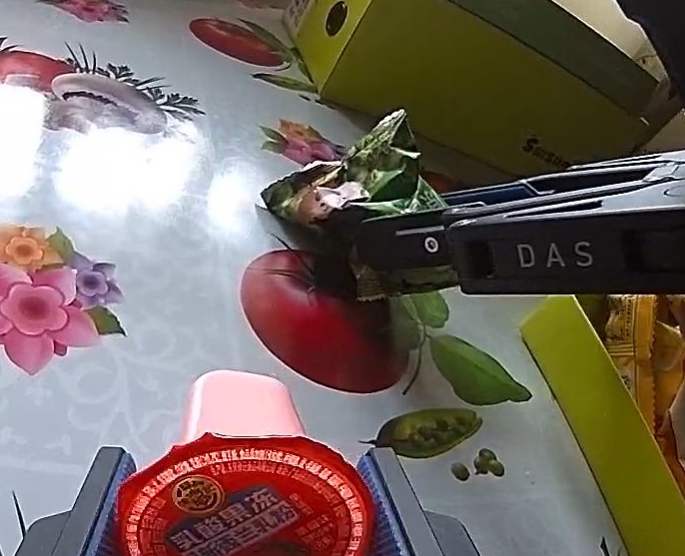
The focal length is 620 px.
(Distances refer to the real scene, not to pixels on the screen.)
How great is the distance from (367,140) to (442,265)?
66mm

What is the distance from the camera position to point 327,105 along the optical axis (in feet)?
1.250

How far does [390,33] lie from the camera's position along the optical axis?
1.192 feet

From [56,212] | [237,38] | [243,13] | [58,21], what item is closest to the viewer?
[56,212]

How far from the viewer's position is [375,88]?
39.0 cm

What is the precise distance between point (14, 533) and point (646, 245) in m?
0.154

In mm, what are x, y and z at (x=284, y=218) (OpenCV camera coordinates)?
(-24, -25, 250)

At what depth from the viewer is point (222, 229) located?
9.05 inches

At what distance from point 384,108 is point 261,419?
327mm

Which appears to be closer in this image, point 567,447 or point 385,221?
point 385,221

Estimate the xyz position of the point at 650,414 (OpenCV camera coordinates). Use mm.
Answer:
(141, 58, 248)

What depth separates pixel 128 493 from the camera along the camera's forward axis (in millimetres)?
93

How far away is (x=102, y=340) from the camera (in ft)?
0.538

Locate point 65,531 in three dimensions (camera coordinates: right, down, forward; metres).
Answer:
(-0.043, 0.040, 0.084)

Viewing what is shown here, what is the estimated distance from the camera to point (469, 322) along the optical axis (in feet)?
0.895

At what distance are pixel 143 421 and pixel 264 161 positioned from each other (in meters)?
0.162

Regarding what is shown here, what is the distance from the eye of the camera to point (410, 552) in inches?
3.44

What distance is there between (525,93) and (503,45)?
0.148ft

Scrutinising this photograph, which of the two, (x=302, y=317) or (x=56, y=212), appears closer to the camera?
(x=56, y=212)

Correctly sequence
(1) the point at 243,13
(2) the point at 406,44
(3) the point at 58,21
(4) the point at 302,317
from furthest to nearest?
(1) the point at 243,13 > (2) the point at 406,44 > (3) the point at 58,21 > (4) the point at 302,317

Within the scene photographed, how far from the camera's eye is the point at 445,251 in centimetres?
19.7

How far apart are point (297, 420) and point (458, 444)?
111mm

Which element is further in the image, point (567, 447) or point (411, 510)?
point (567, 447)
